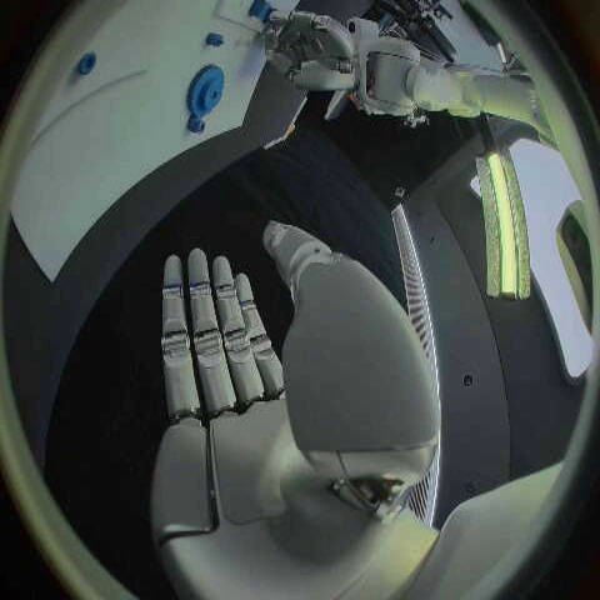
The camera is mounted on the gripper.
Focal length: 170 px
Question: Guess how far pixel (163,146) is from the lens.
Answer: Roughly 146mm

